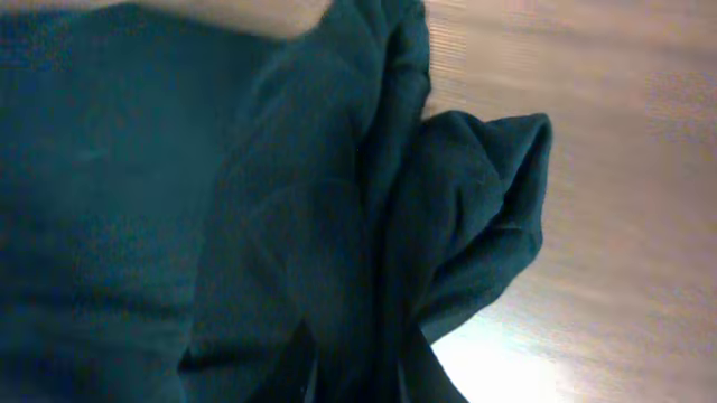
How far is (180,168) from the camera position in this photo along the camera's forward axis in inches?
10.49

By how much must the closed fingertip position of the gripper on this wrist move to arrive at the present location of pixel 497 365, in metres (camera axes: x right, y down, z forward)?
(0.105, 0.087, 0.170)

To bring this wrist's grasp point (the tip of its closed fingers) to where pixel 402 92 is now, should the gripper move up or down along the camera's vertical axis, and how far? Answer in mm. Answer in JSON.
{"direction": "up", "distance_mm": 111}

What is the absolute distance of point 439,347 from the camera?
26.4 cm

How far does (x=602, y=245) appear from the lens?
26.7cm

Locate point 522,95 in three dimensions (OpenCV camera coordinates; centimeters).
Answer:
(12.4, -7.7, 26.7)

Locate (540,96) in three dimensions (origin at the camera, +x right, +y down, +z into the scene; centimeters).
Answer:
(13.7, -7.6, 26.7)

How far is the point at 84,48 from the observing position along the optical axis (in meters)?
0.265

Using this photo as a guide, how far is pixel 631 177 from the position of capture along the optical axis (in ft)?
0.878

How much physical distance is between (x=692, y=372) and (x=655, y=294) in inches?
2.46

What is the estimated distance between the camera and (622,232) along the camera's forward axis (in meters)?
0.267

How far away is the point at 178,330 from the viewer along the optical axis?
0.870 feet

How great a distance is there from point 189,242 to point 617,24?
355 mm

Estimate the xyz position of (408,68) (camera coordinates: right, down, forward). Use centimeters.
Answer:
(3.8, -9.5, 26.1)

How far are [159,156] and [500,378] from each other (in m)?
0.300

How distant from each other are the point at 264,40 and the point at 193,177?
0.113 meters

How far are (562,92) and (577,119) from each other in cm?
2.3

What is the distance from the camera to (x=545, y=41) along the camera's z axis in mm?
267

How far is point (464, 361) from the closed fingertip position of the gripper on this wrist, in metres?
0.205

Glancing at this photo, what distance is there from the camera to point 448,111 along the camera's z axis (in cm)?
26.5

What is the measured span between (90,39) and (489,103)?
0.974 feet

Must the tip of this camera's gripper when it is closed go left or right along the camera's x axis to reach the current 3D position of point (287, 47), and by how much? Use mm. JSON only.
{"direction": "left", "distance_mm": 49}
